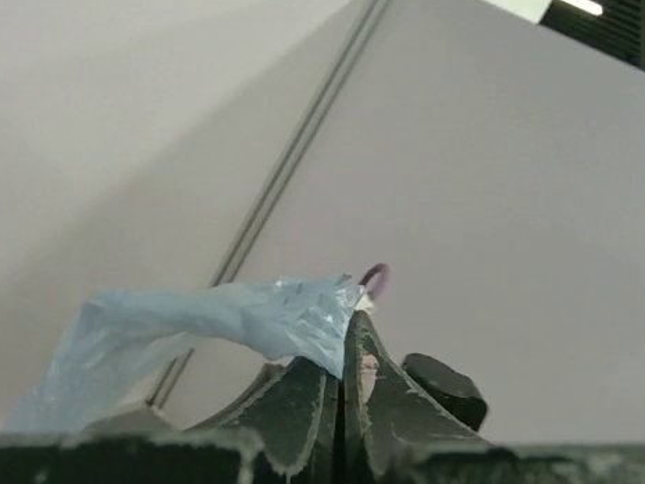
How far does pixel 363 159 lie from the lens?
3.366ft

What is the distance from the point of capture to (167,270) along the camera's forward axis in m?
1.028

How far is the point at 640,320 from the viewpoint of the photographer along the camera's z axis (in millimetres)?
818

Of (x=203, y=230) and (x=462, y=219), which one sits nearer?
(x=462, y=219)

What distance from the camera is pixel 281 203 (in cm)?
109.7

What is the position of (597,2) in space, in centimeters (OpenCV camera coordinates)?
(119.0, -103.9, 253.4)

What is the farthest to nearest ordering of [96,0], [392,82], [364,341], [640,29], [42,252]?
1. [640,29]
2. [392,82]
3. [42,252]
4. [96,0]
5. [364,341]

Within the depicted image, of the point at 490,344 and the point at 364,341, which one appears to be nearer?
the point at 364,341

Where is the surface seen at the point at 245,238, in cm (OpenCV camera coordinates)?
(-14.1, -0.6, 111.6)

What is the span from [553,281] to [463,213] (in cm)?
17.2

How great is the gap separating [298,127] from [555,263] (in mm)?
504

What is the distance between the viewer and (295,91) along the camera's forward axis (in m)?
1.030

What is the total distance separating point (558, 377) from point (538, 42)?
1.659ft

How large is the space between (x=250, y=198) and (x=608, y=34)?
7.759 feet

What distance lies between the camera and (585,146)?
86.0 cm

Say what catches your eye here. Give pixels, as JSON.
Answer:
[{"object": "bag", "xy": [210, 317]}]

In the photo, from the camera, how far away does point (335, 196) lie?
104.7cm

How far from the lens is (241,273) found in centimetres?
113.1
